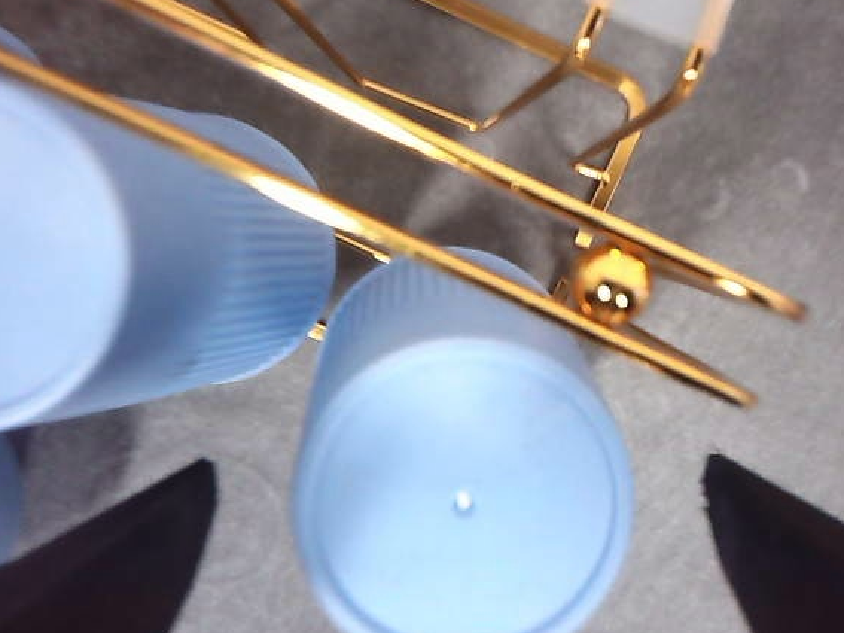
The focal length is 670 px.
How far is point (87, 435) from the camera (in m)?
0.260
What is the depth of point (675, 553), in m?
0.264
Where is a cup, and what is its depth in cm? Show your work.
Pixel: (463, 490)
Edge pixels: (302, 443), (631, 509)
Apparent size = sqrt((631 - 302)^2 + (509 - 443)^2) = 336 px
Physical size: about 5.5 cm
Distance from the camera = focal length * physical size / apparent size = 670 * 5.5 / 336 = 11.0 cm
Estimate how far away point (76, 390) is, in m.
0.106
